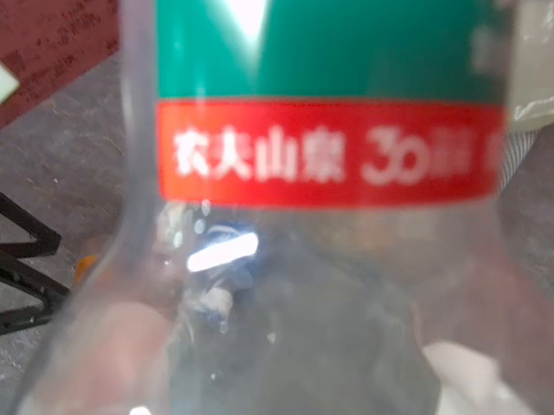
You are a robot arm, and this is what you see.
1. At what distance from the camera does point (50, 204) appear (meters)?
0.513 meters.
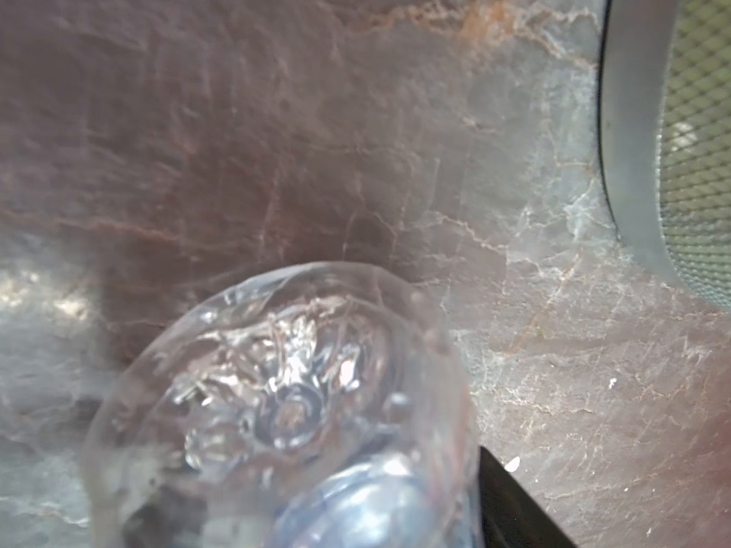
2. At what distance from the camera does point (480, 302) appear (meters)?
0.122 meters.
